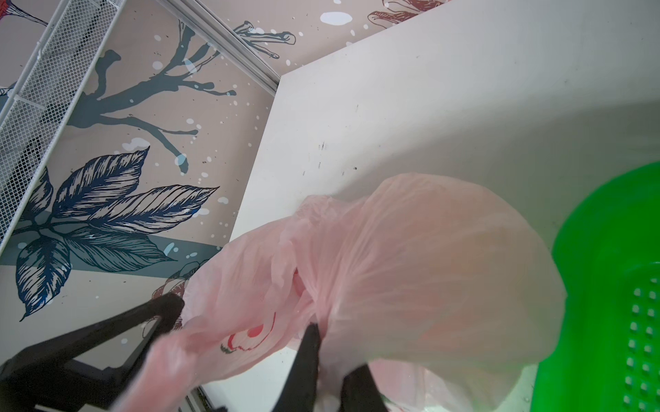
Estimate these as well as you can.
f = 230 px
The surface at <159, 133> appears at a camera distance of 50 cm.
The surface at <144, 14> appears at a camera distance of 47 cm.
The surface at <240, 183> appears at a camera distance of 65 cm.
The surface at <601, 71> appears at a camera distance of 22 cm.
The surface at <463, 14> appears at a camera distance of 33 cm.
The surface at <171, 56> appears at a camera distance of 51 cm.
